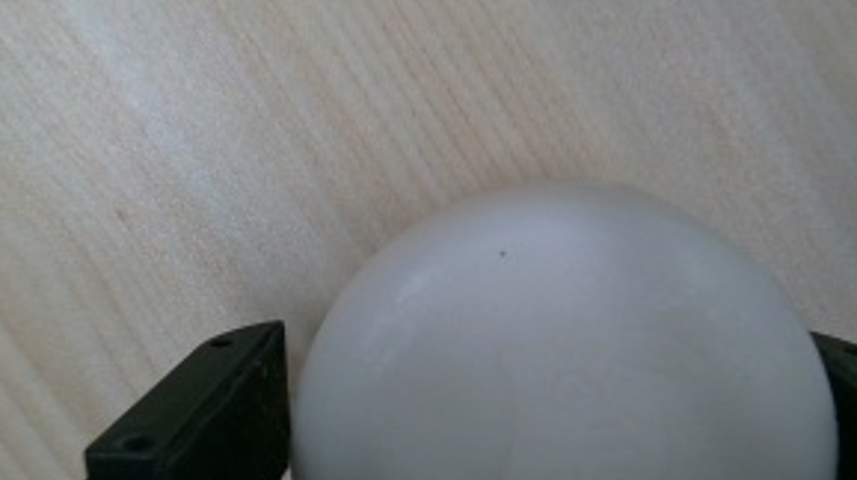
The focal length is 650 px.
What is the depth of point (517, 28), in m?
0.10
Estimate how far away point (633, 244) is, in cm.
6.1
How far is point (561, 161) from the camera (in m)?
0.10
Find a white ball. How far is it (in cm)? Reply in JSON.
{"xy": [564, 448], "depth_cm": 6.1}
